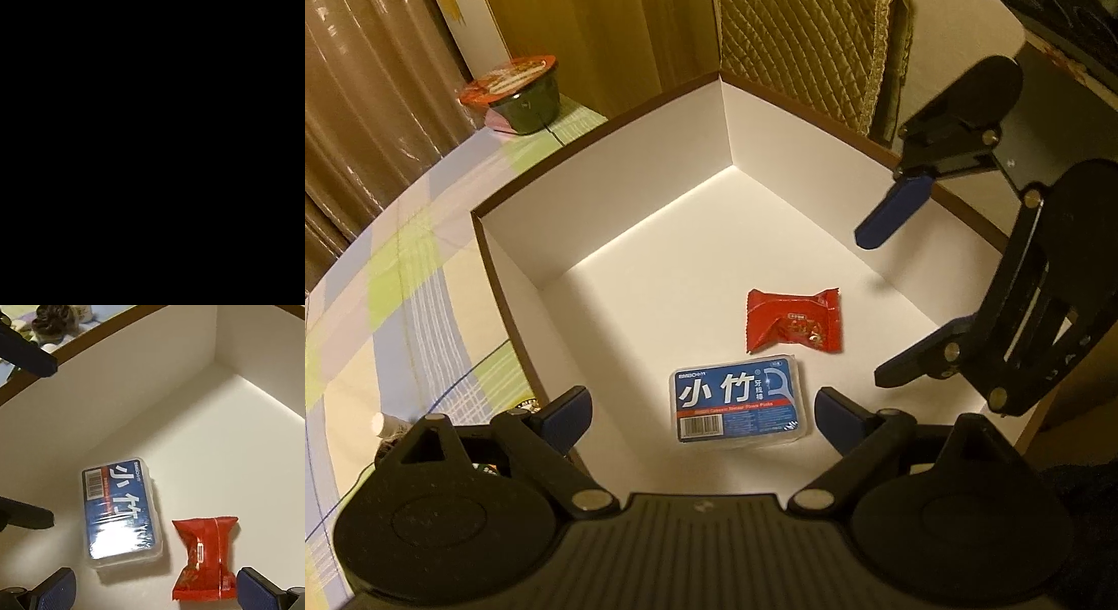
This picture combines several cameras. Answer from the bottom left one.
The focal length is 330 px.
The estimated depth of the small white bottle located at (x=81, y=305) from the camera is 437 mm.
Comparing how far the surface at (x=168, y=457) and the surface at (x=257, y=538) are from the camera, the nearer is the surface at (x=257, y=538).
The z-distance from the camera to the surface at (x=200, y=441) is 317 mm.
The depth of the surface at (x=23, y=607) is 88 mm.
In this image, the depth of the surface at (x=50, y=538) is roughly 272 mm.
The picture puts the surface at (x=230, y=468) at a depth of 297 mm.
The camera sees the surface at (x=237, y=319) at a depth of 309 mm.
The actual distance between the surface at (x=50, y=538) and the small white bottle located at (x=81, y=305) is close to 327 mm.
